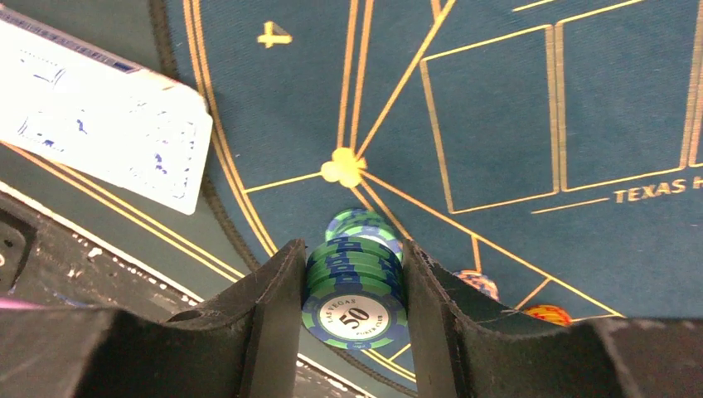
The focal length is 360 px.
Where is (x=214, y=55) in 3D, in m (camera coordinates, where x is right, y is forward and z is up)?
(-0.073, 0.182, 0.075)

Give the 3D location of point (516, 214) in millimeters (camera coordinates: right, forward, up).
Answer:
(93, 210, -6)

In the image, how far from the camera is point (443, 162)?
0.199 meters

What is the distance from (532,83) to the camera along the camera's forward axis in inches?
6.94

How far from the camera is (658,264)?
0.218 m

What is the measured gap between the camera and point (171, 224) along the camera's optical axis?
23.9 cm

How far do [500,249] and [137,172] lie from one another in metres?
0.217

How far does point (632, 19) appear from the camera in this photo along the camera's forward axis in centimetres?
16.0

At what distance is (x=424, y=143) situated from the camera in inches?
7.67

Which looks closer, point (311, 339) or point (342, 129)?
point (342, 129)

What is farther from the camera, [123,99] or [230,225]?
[230,225]

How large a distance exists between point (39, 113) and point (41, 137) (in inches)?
0.57

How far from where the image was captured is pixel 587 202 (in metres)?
0.203

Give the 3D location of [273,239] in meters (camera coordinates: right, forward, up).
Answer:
(-0.055, 0.233, -0.023)

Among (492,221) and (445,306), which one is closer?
(445,306)

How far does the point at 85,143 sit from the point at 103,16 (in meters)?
0.066

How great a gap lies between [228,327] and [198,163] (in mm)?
148

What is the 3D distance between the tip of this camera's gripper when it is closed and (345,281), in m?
0.025

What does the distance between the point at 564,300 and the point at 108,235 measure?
31.4cm

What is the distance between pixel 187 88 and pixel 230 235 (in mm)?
94

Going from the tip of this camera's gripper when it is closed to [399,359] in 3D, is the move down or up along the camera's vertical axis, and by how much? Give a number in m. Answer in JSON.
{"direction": "down", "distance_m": 0.093}

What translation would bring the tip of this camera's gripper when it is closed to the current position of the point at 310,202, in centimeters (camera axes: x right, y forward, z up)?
(-2.7, 7.0, 2.7)

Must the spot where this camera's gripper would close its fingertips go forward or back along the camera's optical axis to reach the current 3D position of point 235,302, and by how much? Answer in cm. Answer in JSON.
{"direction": "back", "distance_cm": 6.6}

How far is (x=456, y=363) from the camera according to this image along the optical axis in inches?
2.64

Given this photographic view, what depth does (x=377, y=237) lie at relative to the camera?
0.202 m

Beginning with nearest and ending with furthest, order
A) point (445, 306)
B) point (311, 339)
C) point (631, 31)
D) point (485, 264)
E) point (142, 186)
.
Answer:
1. point (445, 306)
2. point (631, 31)
3. point (142, 186)
4. point (485, 264)
5. point (311, 339)

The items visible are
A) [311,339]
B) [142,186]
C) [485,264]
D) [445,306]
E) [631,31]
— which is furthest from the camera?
[311,339]
